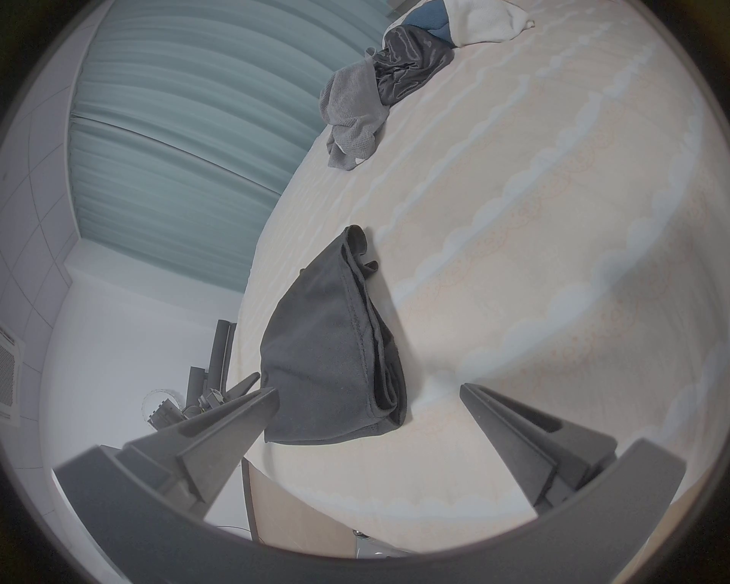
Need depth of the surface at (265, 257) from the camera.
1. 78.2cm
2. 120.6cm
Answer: 1. 78.2cm
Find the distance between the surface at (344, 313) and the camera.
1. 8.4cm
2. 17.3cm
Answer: 2. 17.3cm
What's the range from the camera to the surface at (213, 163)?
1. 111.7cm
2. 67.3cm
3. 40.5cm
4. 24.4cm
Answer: 1. 111.7cm
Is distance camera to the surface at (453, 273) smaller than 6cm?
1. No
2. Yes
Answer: 1. No
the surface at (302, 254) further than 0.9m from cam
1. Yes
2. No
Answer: 2. No
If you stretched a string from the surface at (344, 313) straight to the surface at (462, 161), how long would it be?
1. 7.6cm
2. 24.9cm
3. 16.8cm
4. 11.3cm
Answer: 3. 16.8cm
